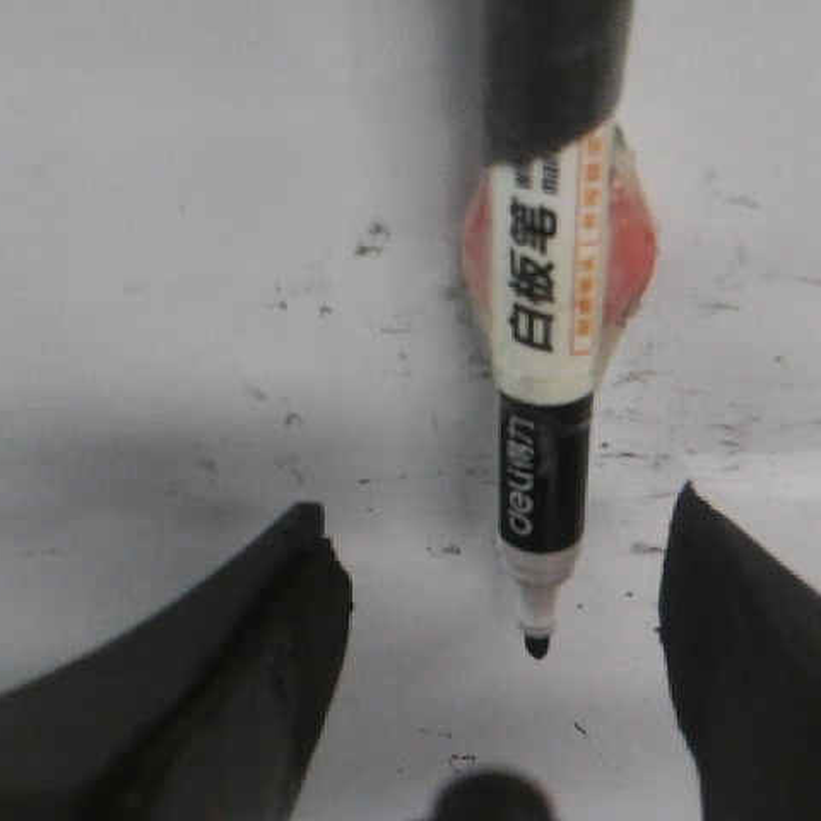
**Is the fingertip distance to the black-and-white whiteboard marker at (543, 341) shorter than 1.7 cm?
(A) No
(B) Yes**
A

